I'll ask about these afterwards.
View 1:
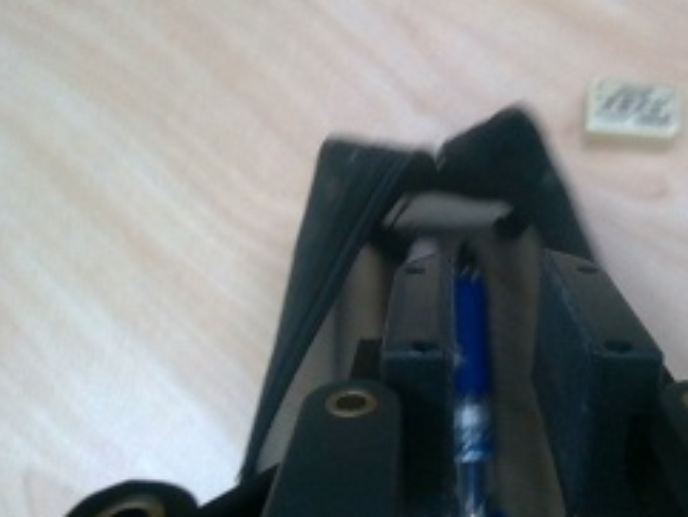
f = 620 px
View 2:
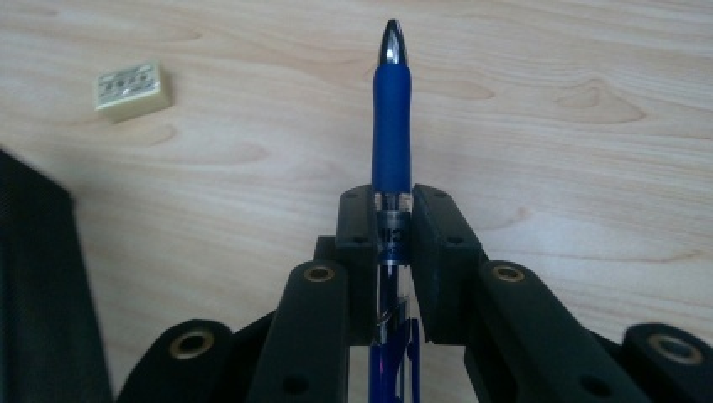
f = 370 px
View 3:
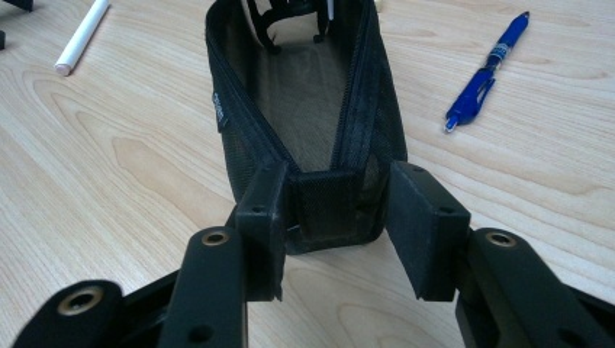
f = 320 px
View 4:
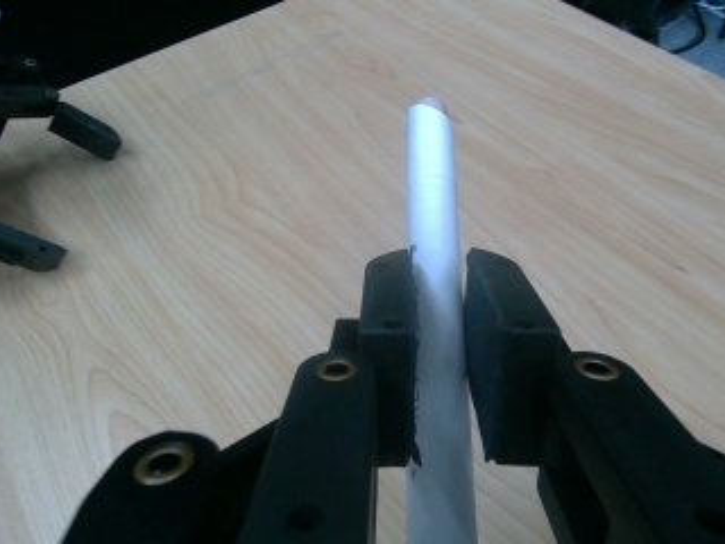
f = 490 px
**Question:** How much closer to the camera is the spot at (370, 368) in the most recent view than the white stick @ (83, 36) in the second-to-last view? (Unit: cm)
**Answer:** 25.4

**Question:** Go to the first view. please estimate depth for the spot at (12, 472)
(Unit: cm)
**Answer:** 22.5

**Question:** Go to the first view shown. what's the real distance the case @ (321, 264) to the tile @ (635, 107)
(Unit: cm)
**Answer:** 14.0

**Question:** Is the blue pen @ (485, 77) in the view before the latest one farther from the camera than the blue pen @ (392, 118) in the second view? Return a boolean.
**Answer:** true

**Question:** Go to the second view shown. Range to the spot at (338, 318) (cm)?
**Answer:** 6.1

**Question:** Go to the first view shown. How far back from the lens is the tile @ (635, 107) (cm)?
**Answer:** 21.7

